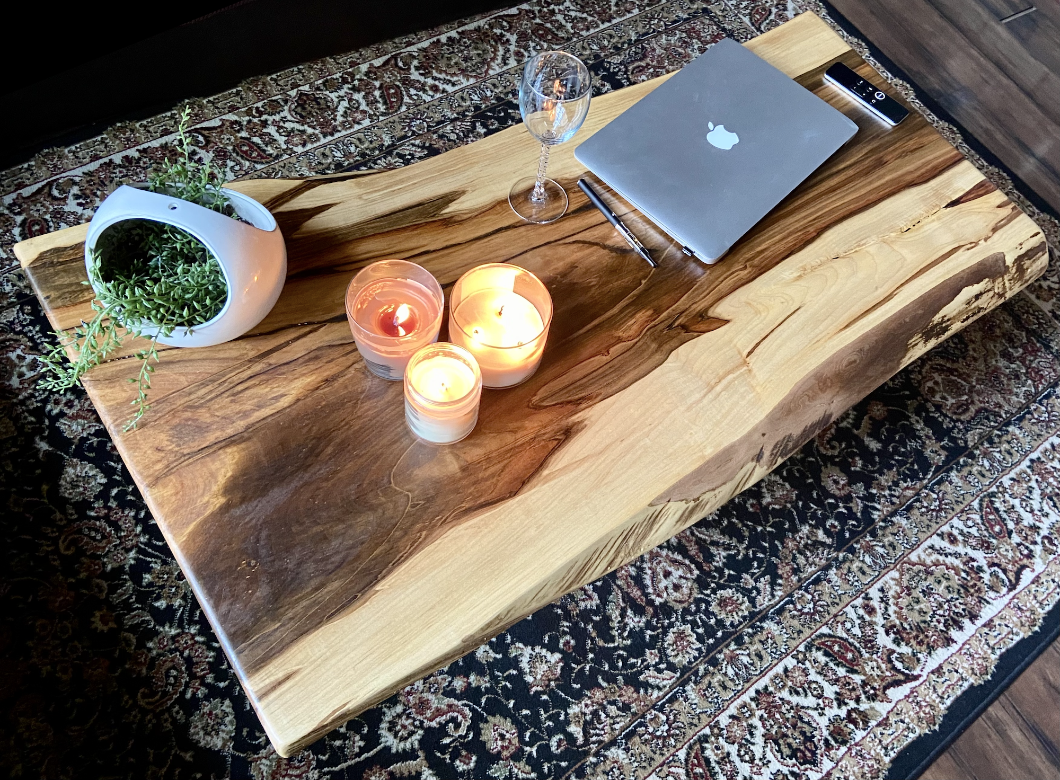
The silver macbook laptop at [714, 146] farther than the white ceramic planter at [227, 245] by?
0.23 m

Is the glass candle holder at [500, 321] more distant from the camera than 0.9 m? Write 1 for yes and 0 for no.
1

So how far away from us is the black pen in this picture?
1.21 m

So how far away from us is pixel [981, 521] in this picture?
1.52 m

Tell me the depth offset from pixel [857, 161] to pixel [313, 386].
-0.21 m

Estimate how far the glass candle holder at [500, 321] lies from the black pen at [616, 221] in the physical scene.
0.21 m

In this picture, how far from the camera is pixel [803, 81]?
1.34 m

